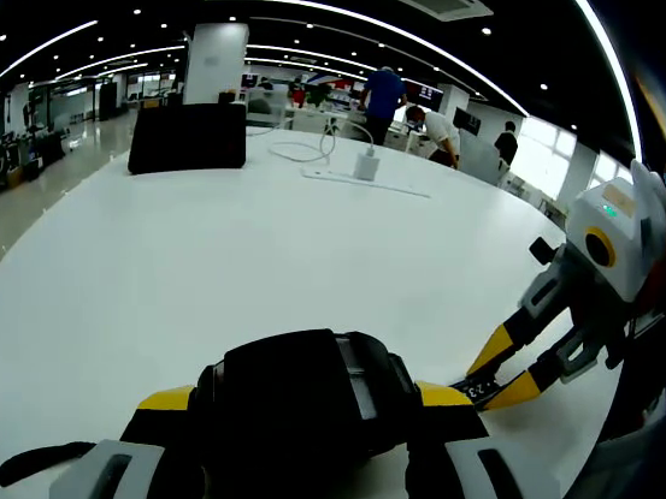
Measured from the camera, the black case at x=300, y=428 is 5.2 cm away.
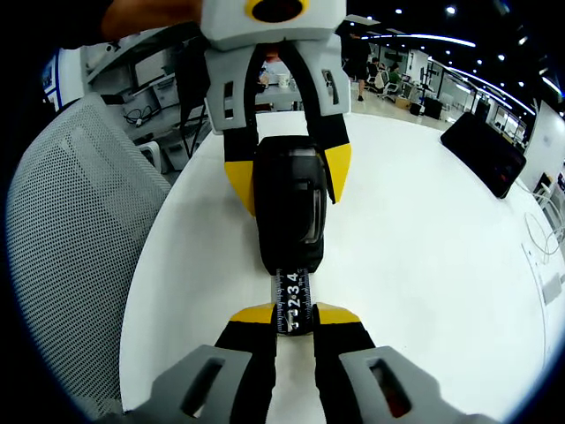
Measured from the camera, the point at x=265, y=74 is 81.7 cm away.
